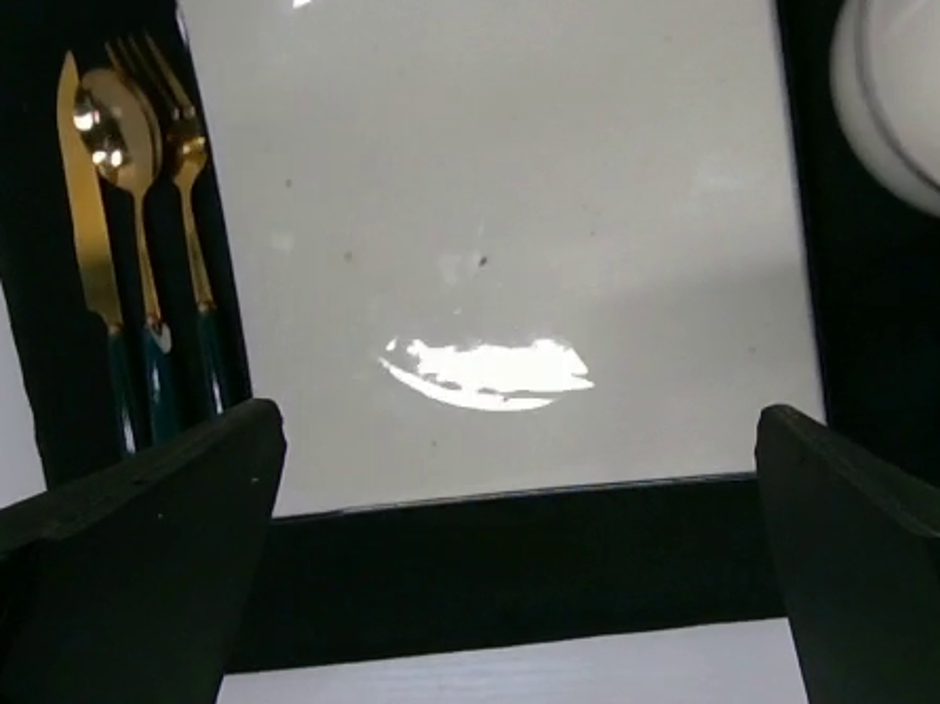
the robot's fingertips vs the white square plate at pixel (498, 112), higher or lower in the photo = Lower
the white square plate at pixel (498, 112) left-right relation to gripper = Left
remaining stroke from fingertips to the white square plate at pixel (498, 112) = 17 cm
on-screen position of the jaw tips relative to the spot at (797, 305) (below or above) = Below
